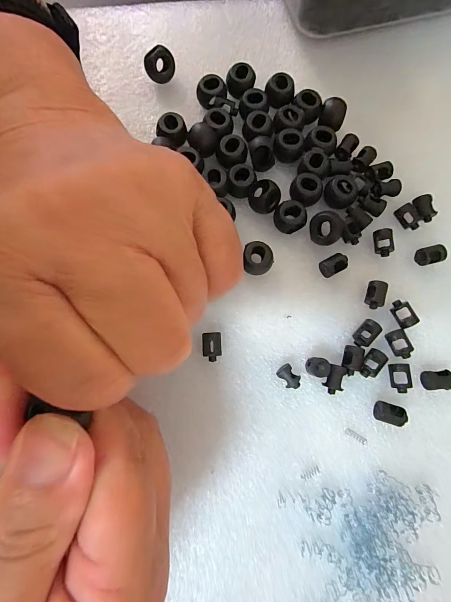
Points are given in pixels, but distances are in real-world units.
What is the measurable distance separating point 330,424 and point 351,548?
2.19 inches

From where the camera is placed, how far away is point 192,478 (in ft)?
0.491

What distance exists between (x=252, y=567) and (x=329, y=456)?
0.210 ft

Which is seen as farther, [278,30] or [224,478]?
[278,30]

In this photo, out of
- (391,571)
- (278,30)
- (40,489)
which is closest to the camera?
(40,489)

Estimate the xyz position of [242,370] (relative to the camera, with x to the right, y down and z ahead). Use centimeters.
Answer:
(0.9, 3.7, 16.1)

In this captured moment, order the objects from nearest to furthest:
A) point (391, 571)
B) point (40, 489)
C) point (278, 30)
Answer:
point (40, 489)
point (391, 571)
point (278, 30)

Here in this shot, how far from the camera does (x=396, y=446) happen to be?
0.155m

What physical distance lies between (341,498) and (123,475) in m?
0.114

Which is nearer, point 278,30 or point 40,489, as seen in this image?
point 40,489

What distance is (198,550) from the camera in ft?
0.480

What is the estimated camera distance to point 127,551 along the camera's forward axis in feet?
0.270

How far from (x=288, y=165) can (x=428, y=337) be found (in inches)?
4.96

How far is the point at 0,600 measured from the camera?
7.0 cm

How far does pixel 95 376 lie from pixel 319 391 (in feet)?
0.402

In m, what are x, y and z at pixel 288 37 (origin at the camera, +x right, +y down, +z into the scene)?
(0.042, -0.173, 0.198)

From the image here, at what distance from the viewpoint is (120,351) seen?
7.4 centimetres

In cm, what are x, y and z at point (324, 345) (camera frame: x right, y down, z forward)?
(5.4, 2.4, 16.5)

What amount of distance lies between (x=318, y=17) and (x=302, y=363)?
21.1 centimetres

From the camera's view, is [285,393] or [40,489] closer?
[40,489]

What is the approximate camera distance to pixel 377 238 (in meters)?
0.170

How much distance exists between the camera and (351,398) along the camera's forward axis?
6.29 inches

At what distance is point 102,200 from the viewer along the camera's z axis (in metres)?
0.071
